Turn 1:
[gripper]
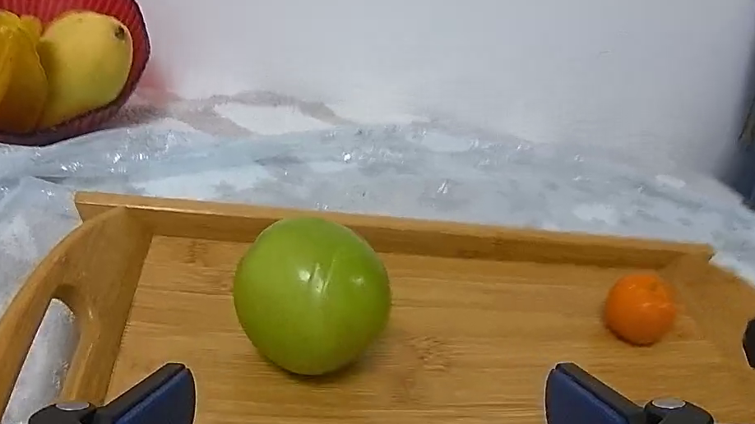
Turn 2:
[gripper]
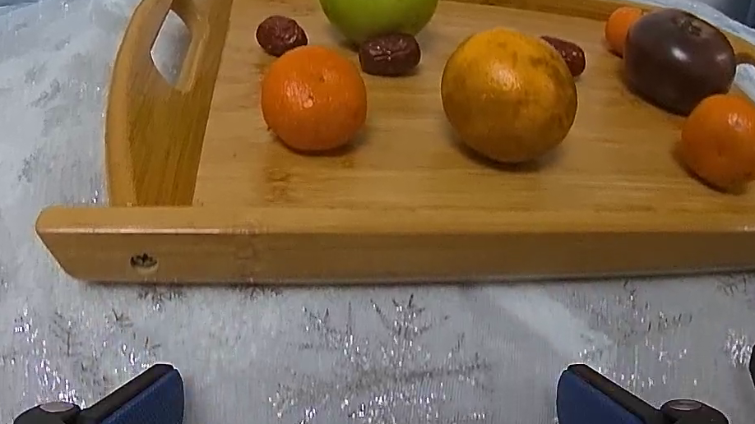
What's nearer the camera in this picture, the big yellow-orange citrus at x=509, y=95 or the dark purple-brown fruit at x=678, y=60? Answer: the big yellow-orange citrus
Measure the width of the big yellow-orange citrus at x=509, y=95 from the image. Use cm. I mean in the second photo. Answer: 5.3 centimeters
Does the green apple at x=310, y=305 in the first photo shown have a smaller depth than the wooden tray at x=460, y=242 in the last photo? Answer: no
